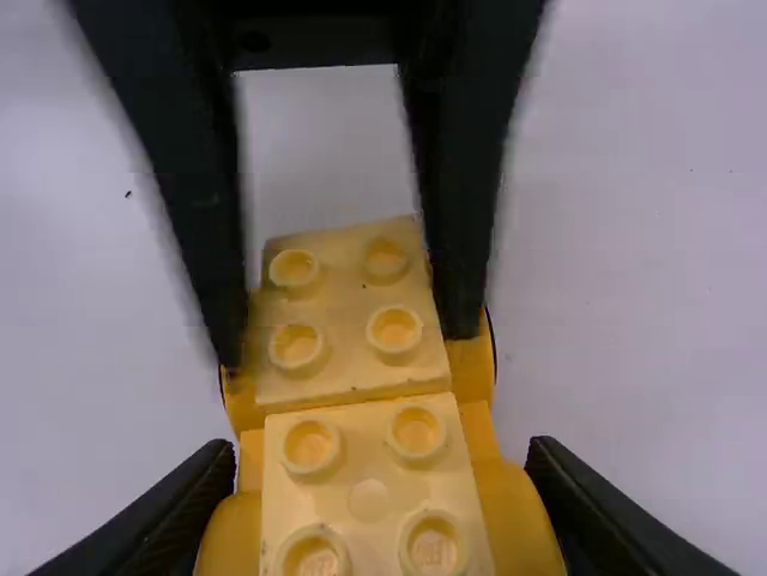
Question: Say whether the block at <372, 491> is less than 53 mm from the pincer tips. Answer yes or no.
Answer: Yes

